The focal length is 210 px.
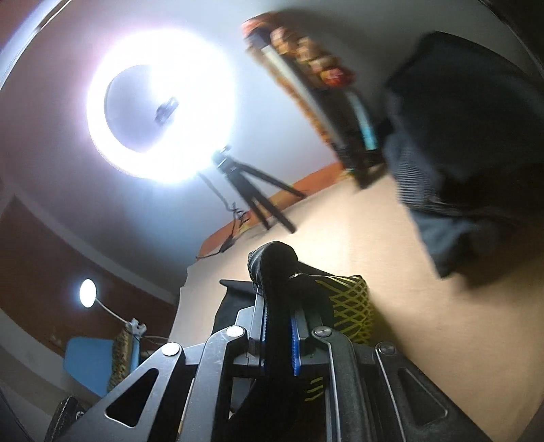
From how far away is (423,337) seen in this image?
138mm

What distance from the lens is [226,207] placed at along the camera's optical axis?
61.1cm

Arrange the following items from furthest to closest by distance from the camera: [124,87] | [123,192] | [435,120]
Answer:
[123,192], [124,87], [435,120]

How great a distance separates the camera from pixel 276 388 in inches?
3.29

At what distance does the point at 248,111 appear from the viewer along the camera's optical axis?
0.346 metres

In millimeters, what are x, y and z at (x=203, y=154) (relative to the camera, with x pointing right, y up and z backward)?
(-123, 144, -341)

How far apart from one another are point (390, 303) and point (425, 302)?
0.039 m

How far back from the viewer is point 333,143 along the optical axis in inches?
12.49

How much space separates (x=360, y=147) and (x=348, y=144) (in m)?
0.020

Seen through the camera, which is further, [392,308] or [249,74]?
[249,74]

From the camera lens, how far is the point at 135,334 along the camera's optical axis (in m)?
0.730

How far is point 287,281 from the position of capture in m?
0.112

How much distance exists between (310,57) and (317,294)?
11.06 inches

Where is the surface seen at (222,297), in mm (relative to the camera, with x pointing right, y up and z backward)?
(-111, -137, -441)

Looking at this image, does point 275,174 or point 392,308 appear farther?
point 275,174

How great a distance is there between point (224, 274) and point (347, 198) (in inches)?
12.87

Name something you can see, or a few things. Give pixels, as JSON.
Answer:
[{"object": "ring light", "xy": [159, 102]}]

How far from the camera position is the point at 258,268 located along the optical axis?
0.353 ft
